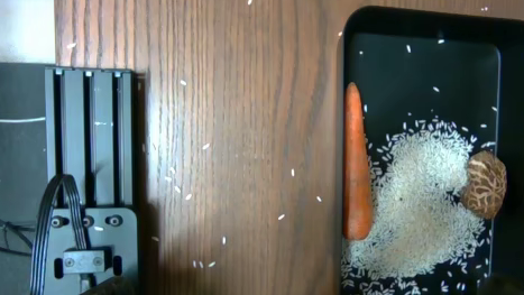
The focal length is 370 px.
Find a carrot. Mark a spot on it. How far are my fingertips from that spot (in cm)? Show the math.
Where the fingertips would meet: at (304, 294), depth: about 9.5 cm
Carrot: at (358, 194), depth: about 30.9 cm
Ahead = object depth - fingertip depth = 30.9 - 9.5 = 21.4 cm
Right of the fingertips: about 4.3 cm
Down from the fingertips: about -0.9 cm
Straight-line distance = sqrt(ahead^2 + right^2 + down^2) = sqrt(21.4^2 + 4.3^2 + (-0.9)^2) = 21.8 cm
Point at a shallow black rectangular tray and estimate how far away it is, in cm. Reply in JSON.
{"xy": [480, 65], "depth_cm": 35.1}
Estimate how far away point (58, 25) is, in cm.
27.6
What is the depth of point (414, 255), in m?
0.351
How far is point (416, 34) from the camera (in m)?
0.330
